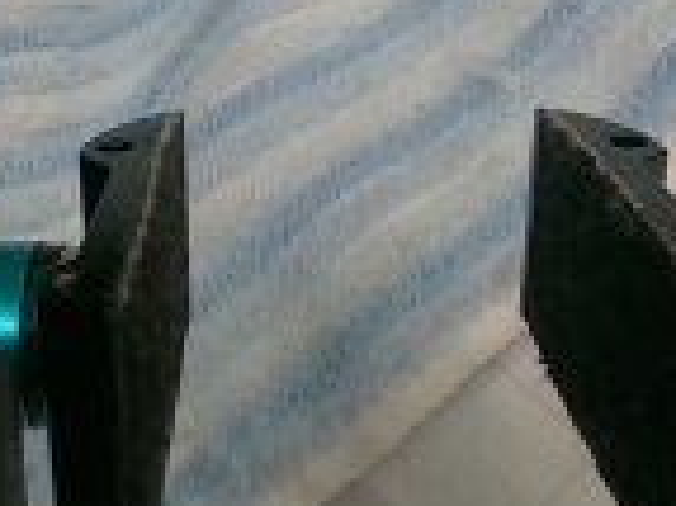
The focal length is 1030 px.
### If I'm looking through this camera, how far away is the surface at (44, 366)?
(a) 3.4 centimeters (b) 1.5 centimeters (c) 0.7 centimeters (d) 7.4 centimeters
d

### What depth would a depth sensor at the camera report for the surface at (598, 16)?
(a) 15.9 centimeters (b) 8.3 centimeters
a

### Along the viewing direction, how far away is the surface at (404, 333)?
(a) 13.8 centimeters (b) 8.1 centimeters
a

### The surface at (470, 451) — depth?
(a) 3.3 centimeters (b) 6.6 centimeters (c) 26.0 centimeters (d) 13.1 centimeters
d

